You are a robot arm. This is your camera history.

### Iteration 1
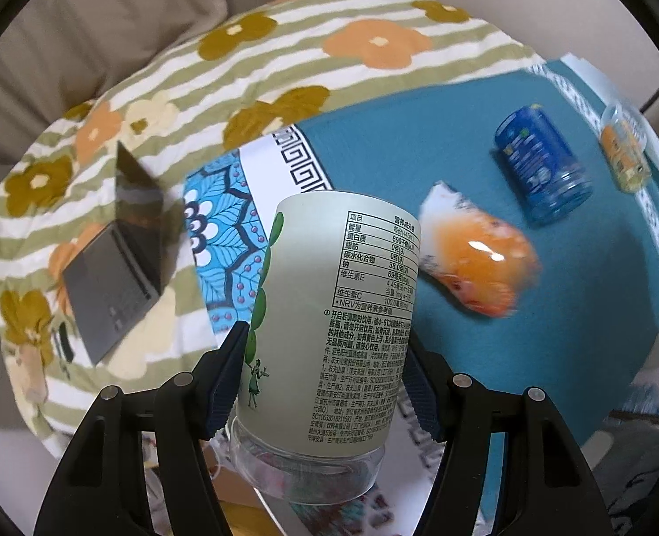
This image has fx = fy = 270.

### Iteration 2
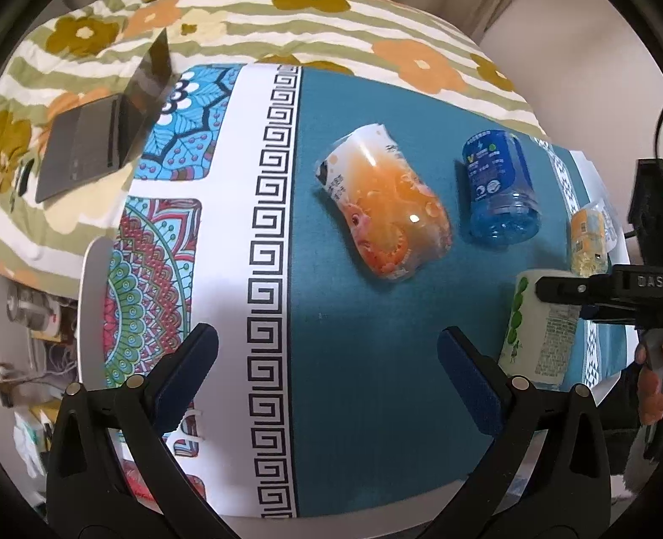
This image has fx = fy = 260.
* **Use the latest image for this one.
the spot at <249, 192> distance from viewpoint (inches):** 6.7
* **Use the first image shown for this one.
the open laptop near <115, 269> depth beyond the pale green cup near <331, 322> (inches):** 14.3
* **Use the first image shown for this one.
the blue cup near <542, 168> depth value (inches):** 5.8
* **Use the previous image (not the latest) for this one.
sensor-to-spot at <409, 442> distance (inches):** 6.2
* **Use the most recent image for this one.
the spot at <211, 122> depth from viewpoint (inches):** 6.9
